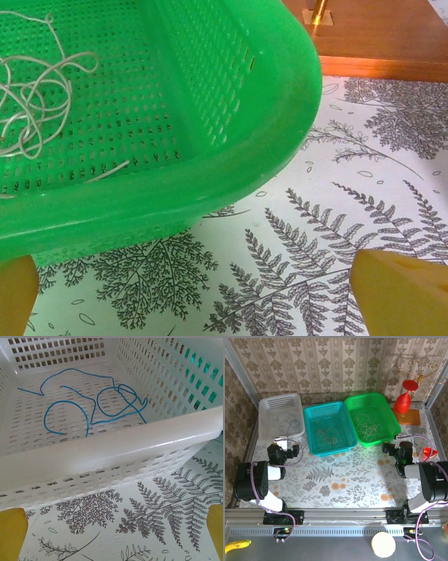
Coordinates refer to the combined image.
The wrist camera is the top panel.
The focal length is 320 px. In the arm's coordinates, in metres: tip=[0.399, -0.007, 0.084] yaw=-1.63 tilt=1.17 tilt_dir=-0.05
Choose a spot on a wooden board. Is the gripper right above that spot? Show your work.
Wooden board: at (383, 26)
Where the gripper would land: (197, 325)
Offset right in the image ~ 0.166 m
Offset up in the image ~ 0.219 m
Image right, in the arm's axes = (cos(yaw), sin(yaw)) = (cos(-1.63), sin(-1.63)) = (-0.059, -0.998)
Image up, in the arm's axes = (-sin(yaw), cos(yaw)) = (0.998, -0.059)
Move = offset right * image right + offset up * image up = 0.166 * (-0.059, -0.998) + 0.219 * (0.998, -0.059) = (0.209, -0.179) m
Target = tip + move = (0.399, -0.007) + (0.209, -0.179) = (0.608, -0.186) m
Length of the move = sqrt(0.209**2 + (-0.179)**2) = 0.275 m
Lined up (within 0.02 m)? 0.275 >= 0.02, so no
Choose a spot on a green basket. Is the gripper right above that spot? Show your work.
Green basket: at (269, 115)
Where the gripper would land: (197, 325)
Offset right in the image ~ 0.024 m
Offset up in the image ~ 0.035 m
Image right, in the arm's axes = (cos(yaw), sin(yaw)) = (cos(-1.63), sin(-1.63)) = (-0.059, -0.998)
Image up, in the arm's axes = (-sin(yaw), cos(yaw)) = (0.998, -0.059)
Move = offset right * image right + offset up * image up = 0.024 * (-0.059, -0.998) + 0.035 * (0.998, -0.059) = (0.034, -0.026) m
Target = tip + move = (0.399, -0.007) + (0.034, -0.026) = (0.433, -0.033) m
Length of the move = sqrt(0.034**2 + (-0.026)**2) = 0.043 m
Lined up (within 0.02 m)? 0.043 >= 0.02, so no
